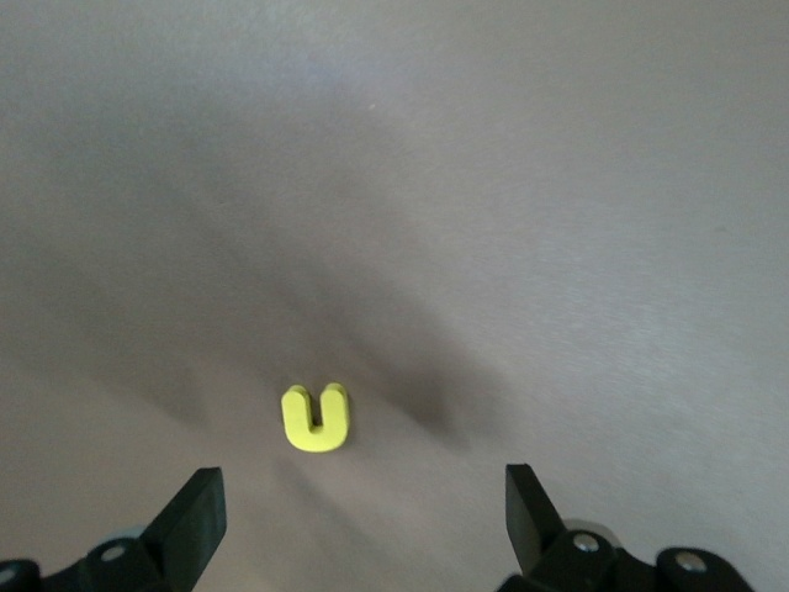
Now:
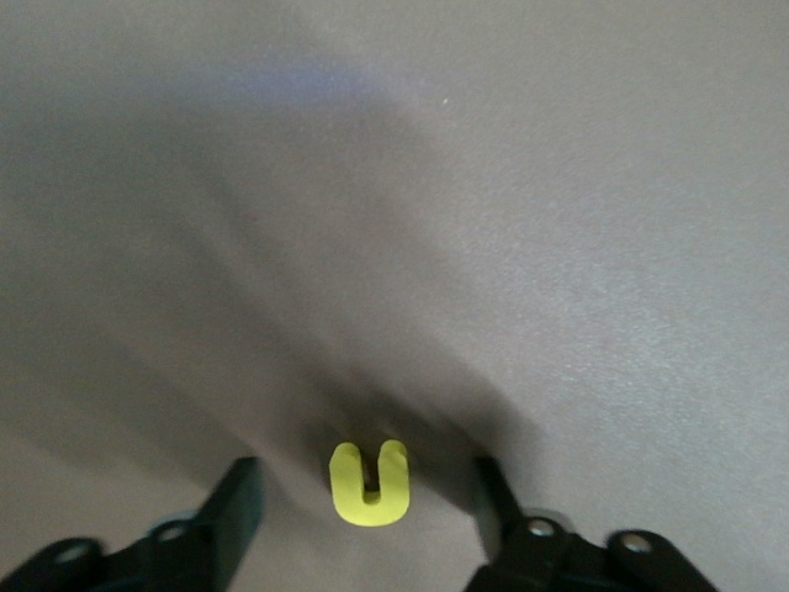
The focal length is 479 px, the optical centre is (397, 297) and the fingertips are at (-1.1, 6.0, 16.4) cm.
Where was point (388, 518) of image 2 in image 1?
[329, 445]
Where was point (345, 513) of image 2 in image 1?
[294, 440]
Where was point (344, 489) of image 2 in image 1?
[294, 420]
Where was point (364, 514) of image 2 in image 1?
[309, 441]
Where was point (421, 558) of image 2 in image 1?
[358, 480]
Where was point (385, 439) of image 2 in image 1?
[331, 380]
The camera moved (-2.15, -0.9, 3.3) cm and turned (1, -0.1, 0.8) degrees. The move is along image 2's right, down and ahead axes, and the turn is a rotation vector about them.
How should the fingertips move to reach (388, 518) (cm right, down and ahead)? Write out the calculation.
In image 1: (329, 445)
Lens distortion: small
Without the rotation = (329, 445) rotated by (-1, 0.1, -0.8) degrees = (332, 455)
Parallax in y = 455 - 518 = -63 px
Pixels from centre = 455 - 297 = 158 px
Depth = (focal length * move down - pixels from centre * move ahead) / parallax = (479 * (-0.9) - 158 * 3.3) / (-63) = (-431.1 - 521.4) / (-63) = -952.5 / (-63) = 15.1 cm
Right of the camera = (x - centre x) * depth / focal length = (388 - 397) * 15.1 / 479 = -0.3 cm
Down from the camera = (y - centre y) * depth / focal length = (518 - 297) * 15.1 / 479 = 7.0 cm
From the fingertips = (right, down, depth) - fingertips = (-0.3, 7.0, 15.1) - (-1.1, 6.0, 16.4) = (0.8, 1.0, -1.3) cm
Between the fingers? yes
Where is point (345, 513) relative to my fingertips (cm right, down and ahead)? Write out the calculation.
In image 1: (294, 440)
Lens distortion: small
Without the rotation = (294, 440) rotated by (-1, 0.1, -0.8) degrees = (296, 451)
Parallax in y = 451 - 513 = -62 px
Pixels from centre = 451 - 297 = 154 px
Depth = (focal length * move down - pixels from centre * move ahead) / parallax = (479 * (-0.9) - 154 * 3.3) / (-62) = (-431.1 - 508.2) / (-62) = -939.3 / (-62) = 15.1 cm
Right of the camera = (x - centre x) * depth / focal length = (345 - 397) * 15.1 / 479 = -1.6 cm
Down from the camera = (y - centre y) * depth / focal length = (513 - 297) * 15.1 / 479 = 6.8 cm
From the fingertips = (right, down, depth) - fingertips = (-1.6, 6.8, 15.1) - (-1.1, 6.0, 16.4) = (-0.5, 0.8, -1.3) cm
Between the fingers? yes
